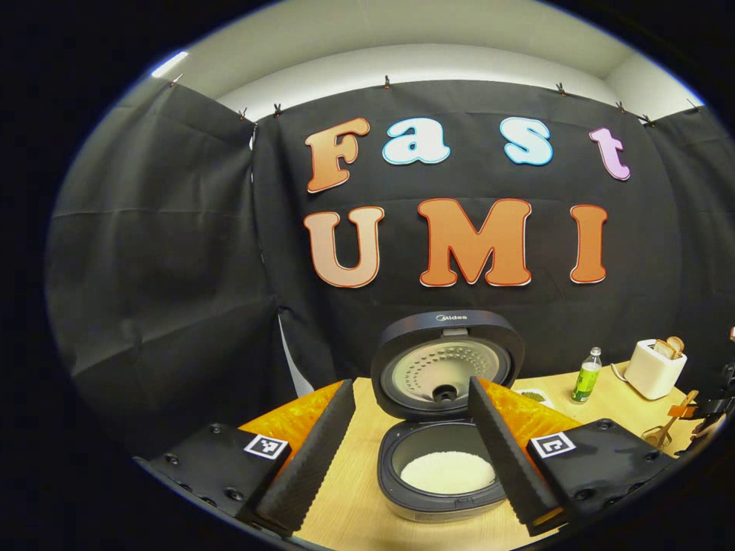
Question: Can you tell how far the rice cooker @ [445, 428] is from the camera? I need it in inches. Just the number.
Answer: 13.0

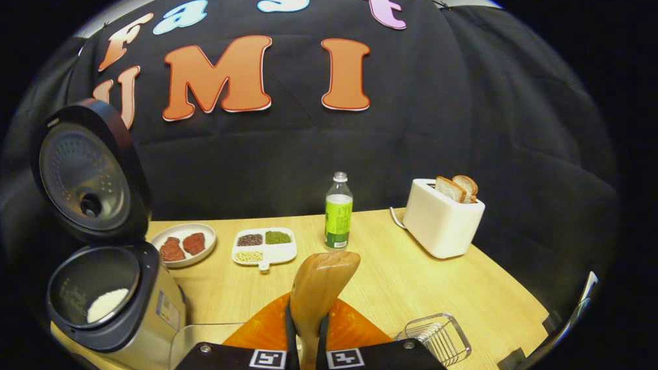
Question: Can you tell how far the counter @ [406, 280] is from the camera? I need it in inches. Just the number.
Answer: 14.5

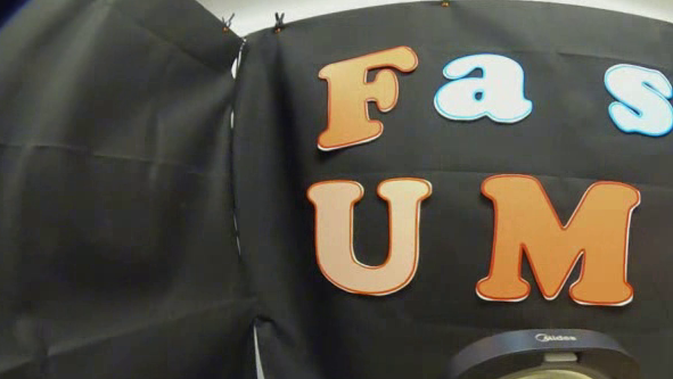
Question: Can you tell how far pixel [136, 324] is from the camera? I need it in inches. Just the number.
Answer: 25.0

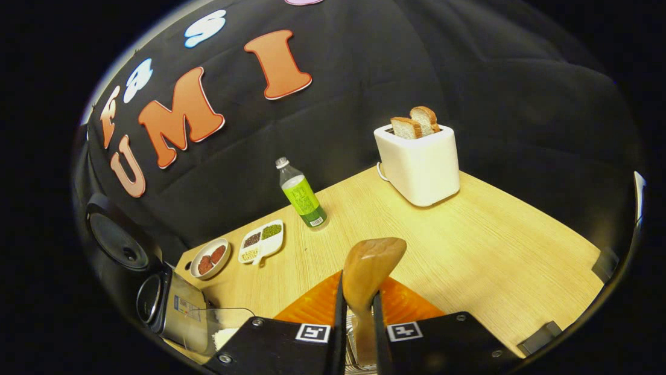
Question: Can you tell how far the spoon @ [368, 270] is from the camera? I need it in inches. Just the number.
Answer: 4.0

